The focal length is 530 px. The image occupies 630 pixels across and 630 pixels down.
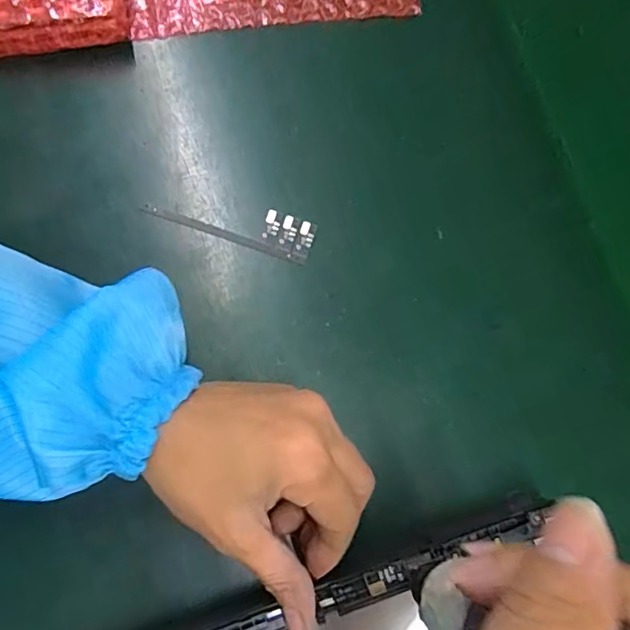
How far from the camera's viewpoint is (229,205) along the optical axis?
301 millimetres

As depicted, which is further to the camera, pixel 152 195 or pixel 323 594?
pixel 152 195

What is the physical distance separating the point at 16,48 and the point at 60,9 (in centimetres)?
3.5

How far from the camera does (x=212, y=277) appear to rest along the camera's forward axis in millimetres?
291

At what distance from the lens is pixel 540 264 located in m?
0.33

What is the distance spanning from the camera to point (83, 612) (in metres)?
0.25

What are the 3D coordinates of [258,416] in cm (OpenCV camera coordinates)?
(-2.4, 4.3, 21.7)

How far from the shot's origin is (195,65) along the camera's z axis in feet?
1.04

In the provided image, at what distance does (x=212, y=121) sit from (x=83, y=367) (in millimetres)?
175

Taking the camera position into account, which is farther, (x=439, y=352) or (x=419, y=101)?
(x=419, y=101)

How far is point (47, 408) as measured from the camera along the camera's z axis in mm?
197

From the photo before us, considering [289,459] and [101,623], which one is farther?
[101,623]

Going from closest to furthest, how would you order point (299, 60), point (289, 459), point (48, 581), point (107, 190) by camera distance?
point (289, 459)
point (48, 581)
point (107, 190)
point (299, 60)

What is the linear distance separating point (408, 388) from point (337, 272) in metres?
0.07

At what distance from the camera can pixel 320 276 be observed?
302 mm

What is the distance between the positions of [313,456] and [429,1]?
0.30m

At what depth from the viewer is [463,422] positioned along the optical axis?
293mm

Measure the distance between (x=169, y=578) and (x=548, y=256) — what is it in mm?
277

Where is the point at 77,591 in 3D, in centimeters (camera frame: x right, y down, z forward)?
(-12.1, 14.1, 24.9)

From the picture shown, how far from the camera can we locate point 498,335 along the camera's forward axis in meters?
0.31

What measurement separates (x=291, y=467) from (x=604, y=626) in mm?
107

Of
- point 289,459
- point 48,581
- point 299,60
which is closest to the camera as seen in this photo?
point 289,459

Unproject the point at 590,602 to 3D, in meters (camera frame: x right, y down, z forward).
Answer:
(0.062, 0.066, 0.131)
